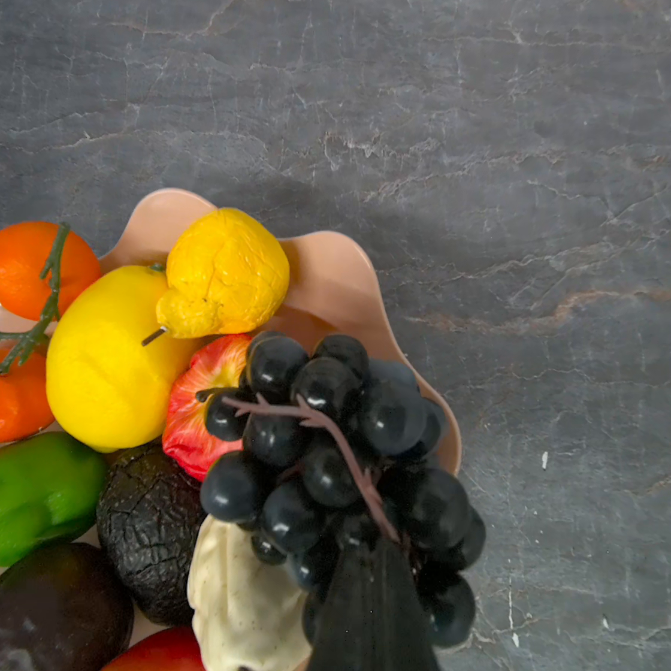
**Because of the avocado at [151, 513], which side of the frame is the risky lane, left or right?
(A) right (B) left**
(B)

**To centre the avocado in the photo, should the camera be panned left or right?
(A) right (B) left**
(B)

